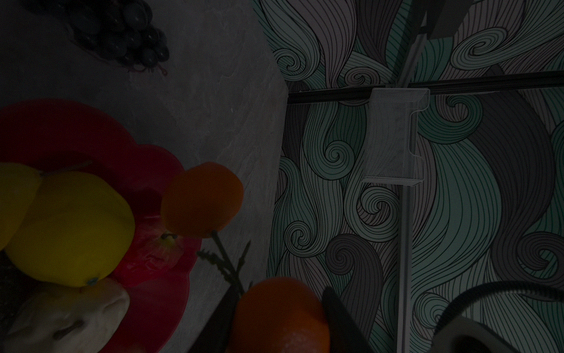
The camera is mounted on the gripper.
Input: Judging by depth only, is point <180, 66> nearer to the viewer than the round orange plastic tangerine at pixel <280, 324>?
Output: no
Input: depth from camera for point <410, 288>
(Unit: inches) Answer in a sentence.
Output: Along the camera's viewing axis, point <410, 288> is 21.8 inches out.
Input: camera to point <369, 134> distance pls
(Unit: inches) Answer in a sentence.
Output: The z-distance from the camera to point <369, 134> is 24.0 inches.
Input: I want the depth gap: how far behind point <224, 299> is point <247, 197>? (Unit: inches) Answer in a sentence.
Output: Seen from the camera, point <247, 197> lies further off than point <224, 299> by about 16.2 inches.
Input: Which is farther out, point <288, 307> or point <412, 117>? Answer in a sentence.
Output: Depth comparison of point <288, 307> and point <412, 117>: the farther is point <412, 117>.
